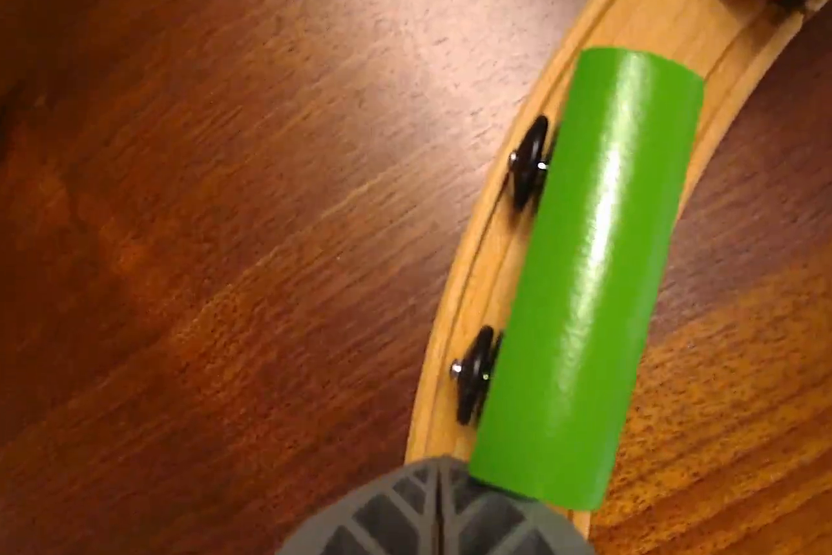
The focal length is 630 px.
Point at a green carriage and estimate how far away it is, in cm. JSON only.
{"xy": [588, 273], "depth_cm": 10.2}
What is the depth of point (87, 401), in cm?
14.6
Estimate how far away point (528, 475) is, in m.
0.102
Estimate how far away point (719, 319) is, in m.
0.139
